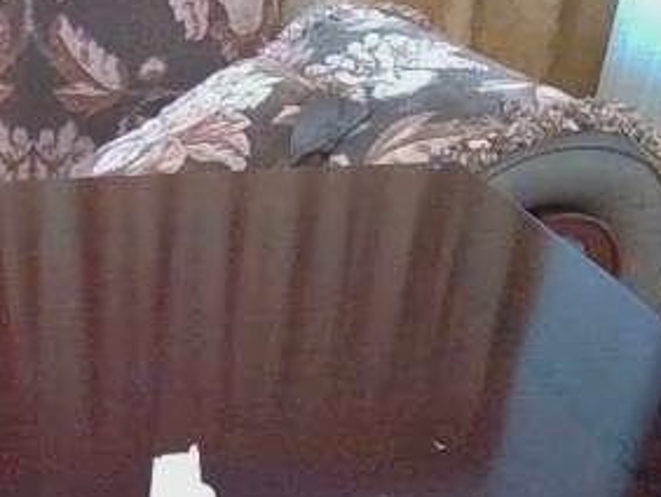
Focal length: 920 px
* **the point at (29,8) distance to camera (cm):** 129.0
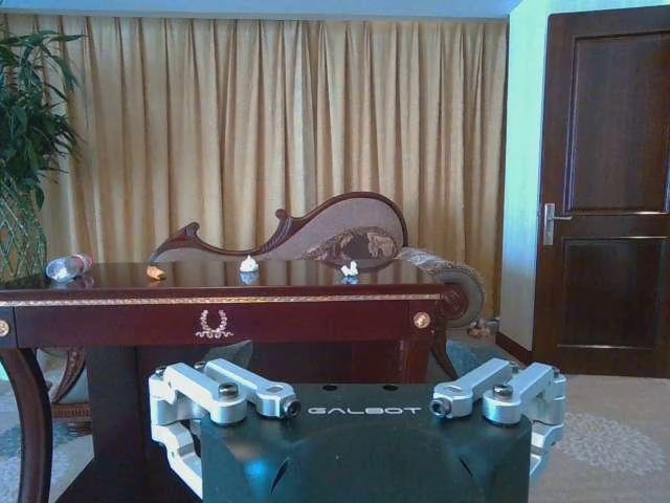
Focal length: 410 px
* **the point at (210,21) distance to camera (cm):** 297.2
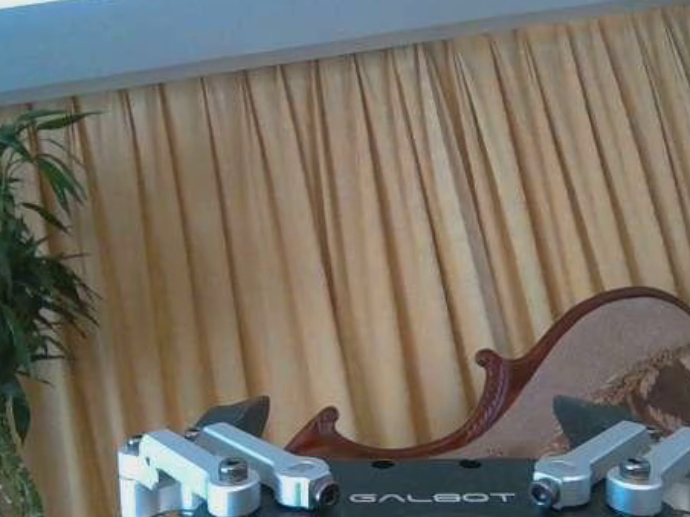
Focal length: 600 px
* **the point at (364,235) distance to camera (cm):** 261.9
